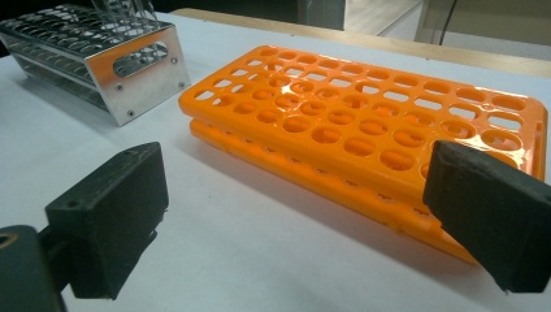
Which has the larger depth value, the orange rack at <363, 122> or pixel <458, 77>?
pixel <458, 77>
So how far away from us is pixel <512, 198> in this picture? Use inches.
2.5 inches
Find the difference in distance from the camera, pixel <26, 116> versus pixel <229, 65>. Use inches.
2.2 inches
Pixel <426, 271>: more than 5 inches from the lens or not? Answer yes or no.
yes
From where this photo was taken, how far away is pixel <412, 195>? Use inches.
5.8 inches
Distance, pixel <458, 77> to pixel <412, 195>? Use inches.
9.4 inches
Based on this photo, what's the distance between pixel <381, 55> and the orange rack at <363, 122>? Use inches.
8.9 inches
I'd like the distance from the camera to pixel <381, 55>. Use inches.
14.6 inches
